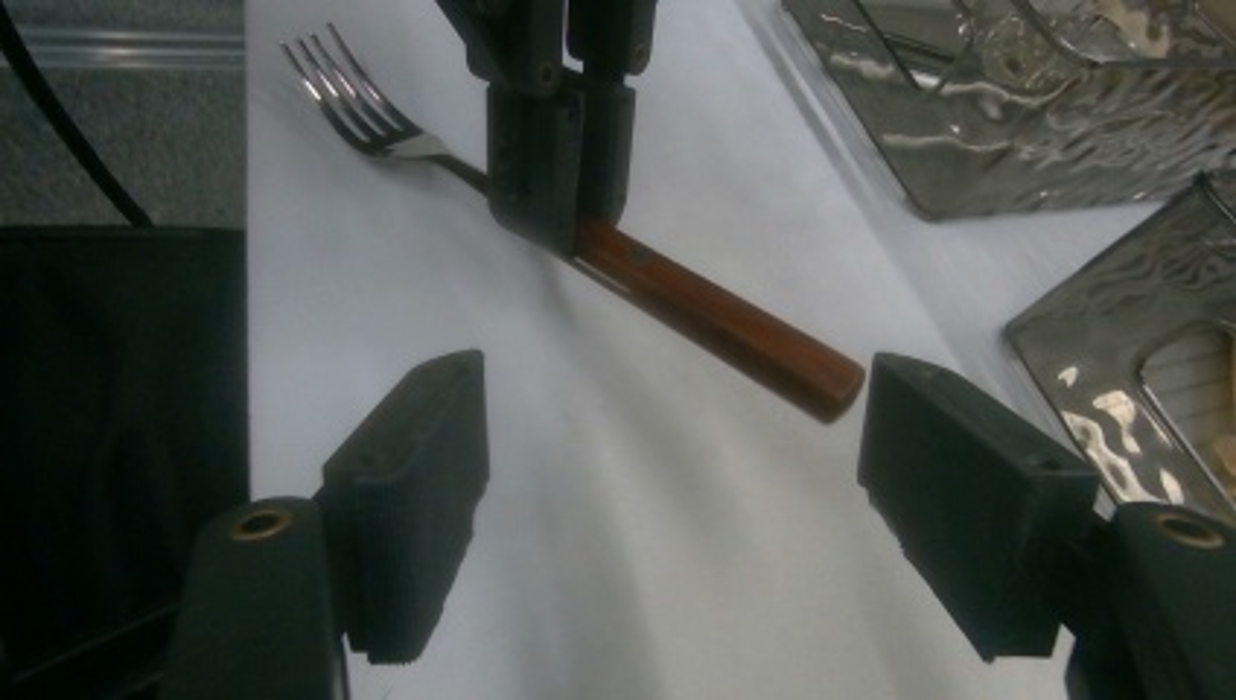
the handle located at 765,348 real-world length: 0.08 meters
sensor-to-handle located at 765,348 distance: 0.14 meters
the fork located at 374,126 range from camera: 0.21 meters
